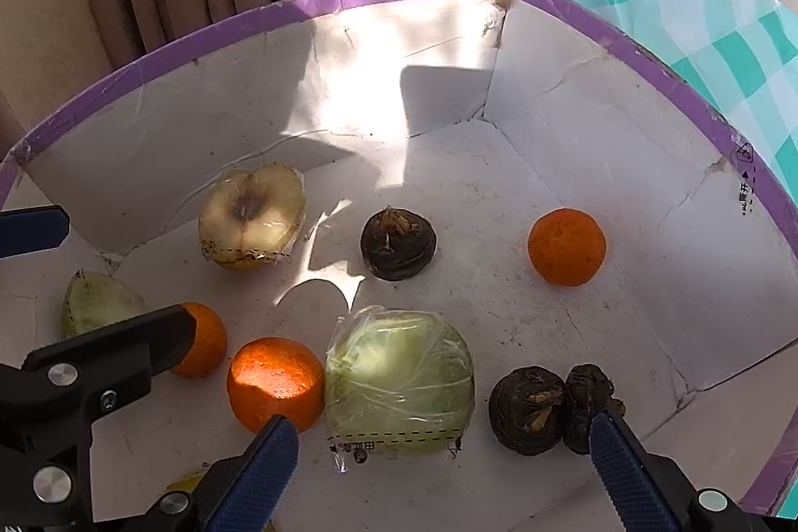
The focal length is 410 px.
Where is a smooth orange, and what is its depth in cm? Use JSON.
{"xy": [567, 242], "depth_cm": 20.3}
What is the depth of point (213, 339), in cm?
17.4
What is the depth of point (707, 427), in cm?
14.8
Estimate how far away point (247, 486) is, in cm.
8.0
